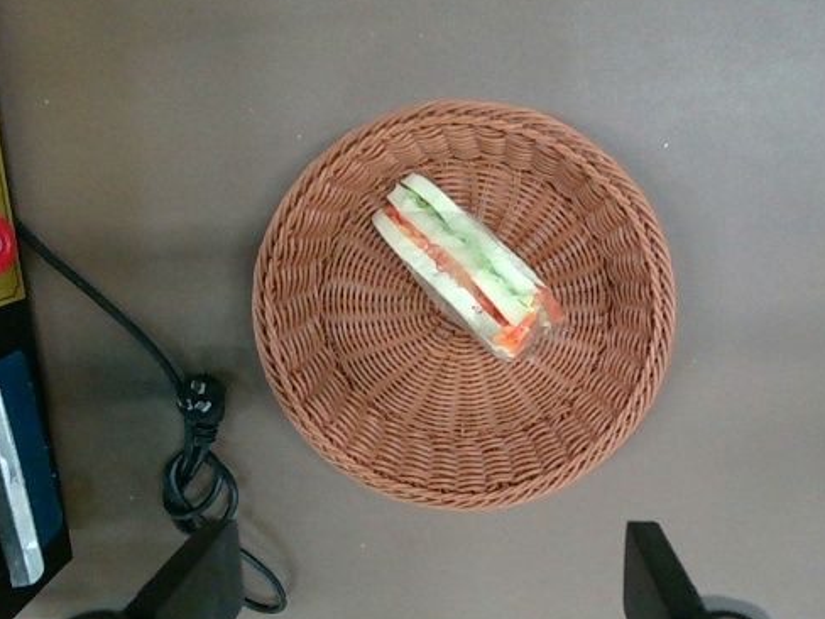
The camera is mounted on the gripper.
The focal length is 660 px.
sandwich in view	true
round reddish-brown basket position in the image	305,364
